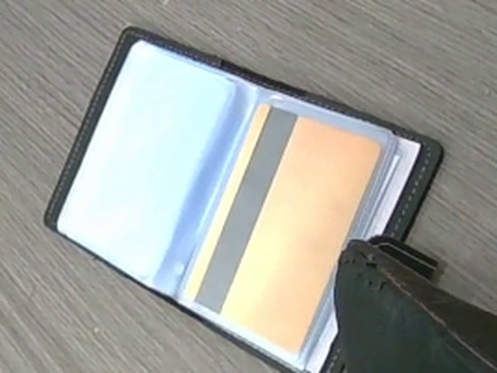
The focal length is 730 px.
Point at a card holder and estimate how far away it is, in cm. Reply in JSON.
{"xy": [156, 236], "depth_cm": 31.2}
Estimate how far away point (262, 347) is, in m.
0.28
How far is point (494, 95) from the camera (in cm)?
25.9
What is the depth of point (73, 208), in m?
0.34
